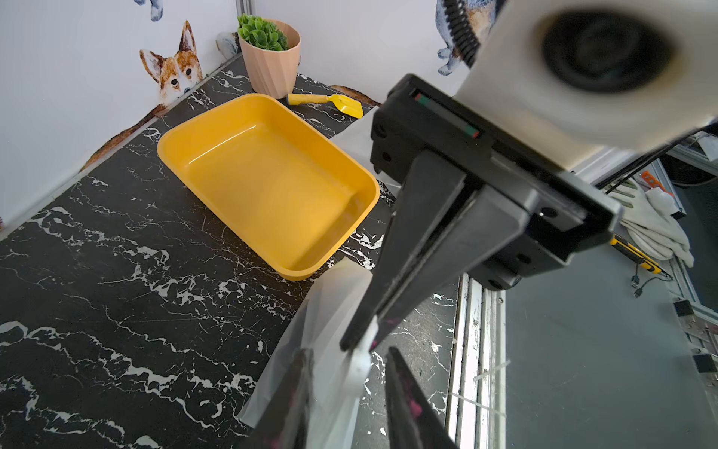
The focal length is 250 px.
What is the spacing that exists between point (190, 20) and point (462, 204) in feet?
2.387

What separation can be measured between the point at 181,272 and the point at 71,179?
0.266m

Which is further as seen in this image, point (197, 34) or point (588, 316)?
point (197, 34)

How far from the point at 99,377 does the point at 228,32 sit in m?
0.740

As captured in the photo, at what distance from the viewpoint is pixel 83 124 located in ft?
1.425

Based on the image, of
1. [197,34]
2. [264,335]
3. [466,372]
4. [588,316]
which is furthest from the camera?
[197,34]

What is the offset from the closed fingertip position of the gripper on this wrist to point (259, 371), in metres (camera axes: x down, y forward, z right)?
(0.150, 0.256, -0.128)

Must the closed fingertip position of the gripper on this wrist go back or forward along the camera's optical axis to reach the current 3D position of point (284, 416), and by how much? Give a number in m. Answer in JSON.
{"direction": "back", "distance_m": 0.031}

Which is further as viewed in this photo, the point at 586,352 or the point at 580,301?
the point at 580,301

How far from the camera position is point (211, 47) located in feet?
2.078

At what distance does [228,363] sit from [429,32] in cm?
72.2

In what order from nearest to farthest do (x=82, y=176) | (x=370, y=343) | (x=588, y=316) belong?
(x=370, y=343) < (x=82, y=176) < (x=588, y=316)

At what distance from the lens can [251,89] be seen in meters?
0.636

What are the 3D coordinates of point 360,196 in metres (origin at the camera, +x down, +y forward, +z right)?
(-0.041, 0.507, 0.019)

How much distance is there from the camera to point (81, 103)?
0.418 metres

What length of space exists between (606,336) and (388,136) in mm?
669

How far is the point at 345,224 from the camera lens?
0.482 m

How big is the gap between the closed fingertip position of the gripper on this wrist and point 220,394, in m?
0.336

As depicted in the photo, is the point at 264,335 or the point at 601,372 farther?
the point at 601,372

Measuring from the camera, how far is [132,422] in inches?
11.82

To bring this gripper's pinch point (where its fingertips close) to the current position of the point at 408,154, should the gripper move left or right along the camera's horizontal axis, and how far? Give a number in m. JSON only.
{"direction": "right", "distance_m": 0.025}

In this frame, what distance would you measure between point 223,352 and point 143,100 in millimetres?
503

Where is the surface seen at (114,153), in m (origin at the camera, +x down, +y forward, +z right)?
(-0.115, 0.471, -0.445)

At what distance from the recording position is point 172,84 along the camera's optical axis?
1.860ft

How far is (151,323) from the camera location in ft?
1.159

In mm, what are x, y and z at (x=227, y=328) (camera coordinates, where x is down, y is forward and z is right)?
(151, 369, -181)

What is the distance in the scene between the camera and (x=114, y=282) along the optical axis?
1.206 feet
